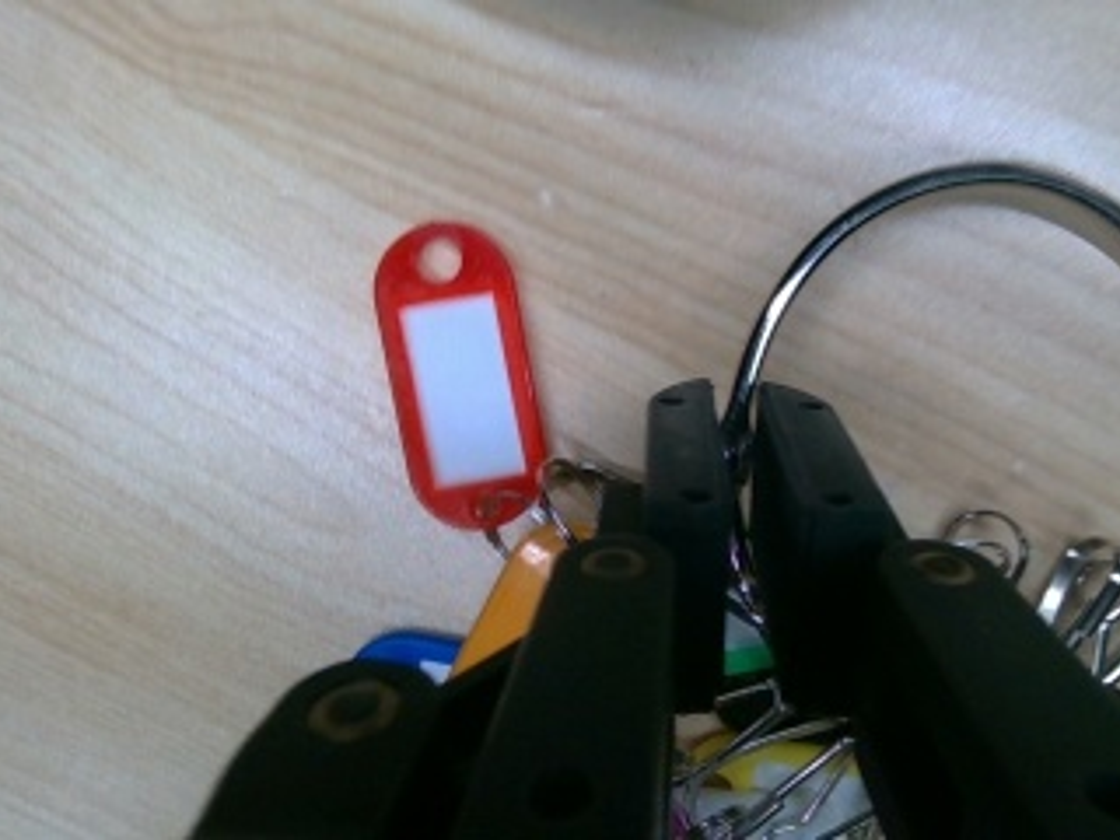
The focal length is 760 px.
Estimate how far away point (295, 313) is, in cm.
12.0
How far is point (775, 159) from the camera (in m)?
0.118
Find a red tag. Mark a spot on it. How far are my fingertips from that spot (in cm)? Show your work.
Where the fingertips would meet: pixel (730, 464), depth: about 11.2 cm
Red tag: pixel (460, 372), depth: about 11.8 cm
Ahead = object depth - fingertip depth = 11.8 - 11.2 = 0.6 cm
Right of the fingertips: about -4.1 cm
Down from the fingertips: about -1.4 cm
Straight-line distance = sqrt(ahead^2 + right^2 + down^2) = sqrt(0.6^2 + (-4.1)^2 + (-1.4)^2) = 4.4 cm
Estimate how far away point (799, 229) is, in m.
0.119
